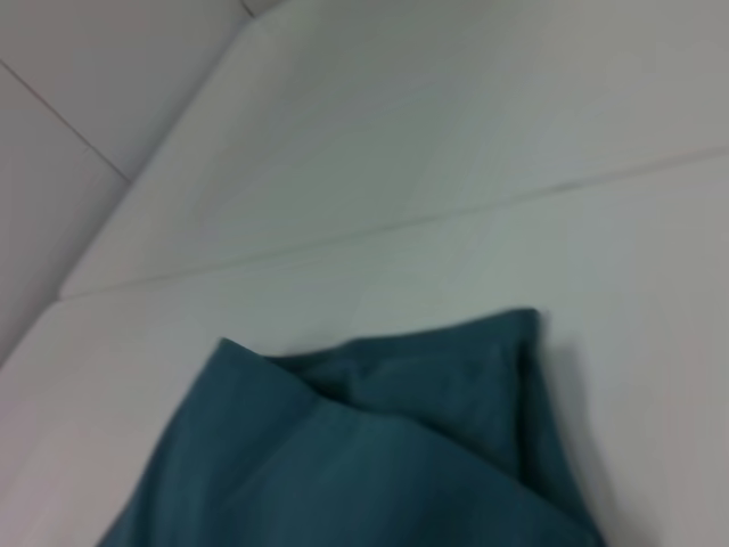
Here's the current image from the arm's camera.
the depth at the point at [540, 349]? A rough figure will do. Tell me briefly. -> Depth: 350 mm.
In this photo, does the point at [455, 290] lie less than 1000 mm from the point the shot was taken from? Reply YES or NO. -> YES
Depth-wise, the point at [19, 327] or the point at [153, 315]: which comes first? Answer in a sentence. -> I'd say the point at [153, 315].
Need the camera-distance difference: the point at [316, 262] minus the point at [665, 276]. A rough figure will do. Tell me briefly. -> by 209 mm
please estimate depth for the point at [393, 195]
A rough figure will do. Answer in a sentence. -> It's about 534 mm away.
